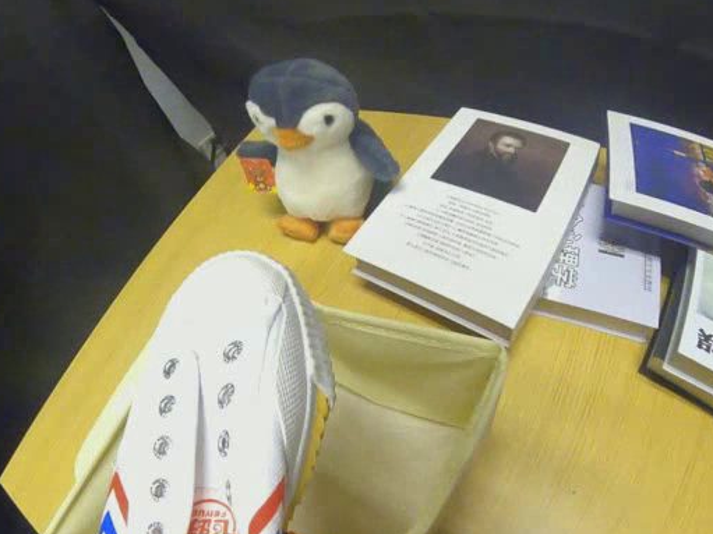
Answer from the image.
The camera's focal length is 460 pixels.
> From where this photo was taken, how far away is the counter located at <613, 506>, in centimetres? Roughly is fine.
approx. 28 cm
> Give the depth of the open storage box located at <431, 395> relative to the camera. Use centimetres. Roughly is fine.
approx. 31 cm
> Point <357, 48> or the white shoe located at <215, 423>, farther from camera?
point <357, 48>
